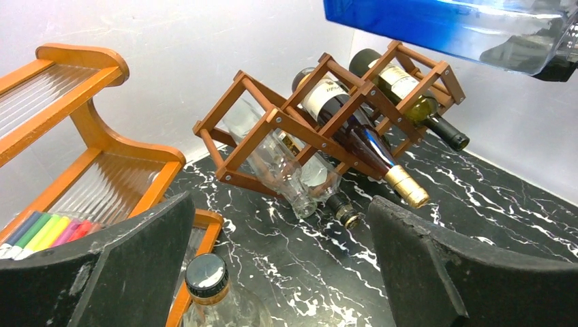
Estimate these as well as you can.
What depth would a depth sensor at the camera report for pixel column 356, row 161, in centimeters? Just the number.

49.6

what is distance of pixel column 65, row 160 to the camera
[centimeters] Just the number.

48.7

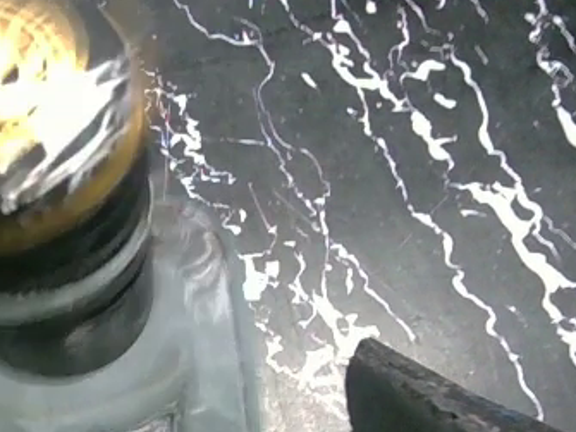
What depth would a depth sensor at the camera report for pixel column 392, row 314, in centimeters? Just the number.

35.3

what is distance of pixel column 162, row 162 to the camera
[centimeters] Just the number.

37.1

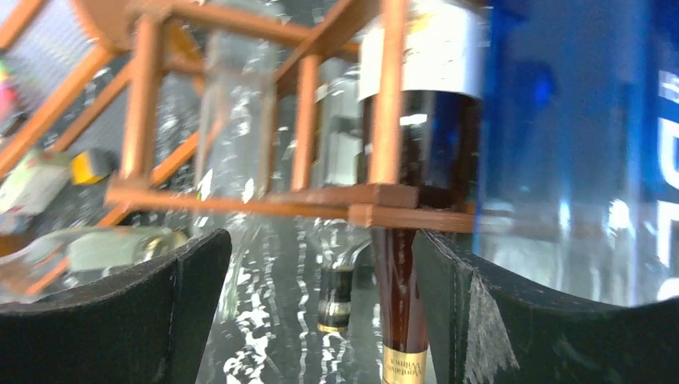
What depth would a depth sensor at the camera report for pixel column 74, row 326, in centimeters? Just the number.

6.0

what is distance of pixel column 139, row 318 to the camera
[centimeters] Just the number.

8.1

